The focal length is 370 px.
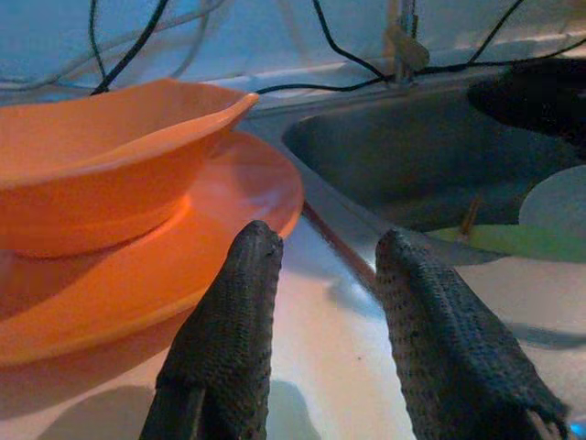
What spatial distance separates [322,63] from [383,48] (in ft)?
0.309

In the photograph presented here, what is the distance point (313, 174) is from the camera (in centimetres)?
24.8

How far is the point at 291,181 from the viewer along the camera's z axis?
0.706 ft

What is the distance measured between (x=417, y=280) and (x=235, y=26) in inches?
18.15

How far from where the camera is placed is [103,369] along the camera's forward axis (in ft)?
0.428

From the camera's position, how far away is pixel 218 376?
0.056 m

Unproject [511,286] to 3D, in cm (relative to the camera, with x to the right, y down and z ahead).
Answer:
(8.6, 2.3, 14.7)

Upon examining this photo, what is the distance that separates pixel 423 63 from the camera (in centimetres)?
45.8

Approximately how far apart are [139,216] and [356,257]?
0.102 m

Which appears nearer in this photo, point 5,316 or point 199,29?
point 5,316

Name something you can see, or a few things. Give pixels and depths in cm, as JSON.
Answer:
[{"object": "orange plate", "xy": [173, 265], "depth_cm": 17.4}]

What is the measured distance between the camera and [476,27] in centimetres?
55.5

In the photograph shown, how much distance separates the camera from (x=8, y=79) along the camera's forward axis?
38.6 centimetres

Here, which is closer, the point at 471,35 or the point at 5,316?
the point at 5,316

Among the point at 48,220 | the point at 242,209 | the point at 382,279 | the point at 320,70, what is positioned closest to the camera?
the point at 382,279

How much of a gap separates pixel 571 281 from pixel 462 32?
533 millimetres

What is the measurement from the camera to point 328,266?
0.172 metres

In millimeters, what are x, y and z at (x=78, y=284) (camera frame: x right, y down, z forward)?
(-97, 25, 164)
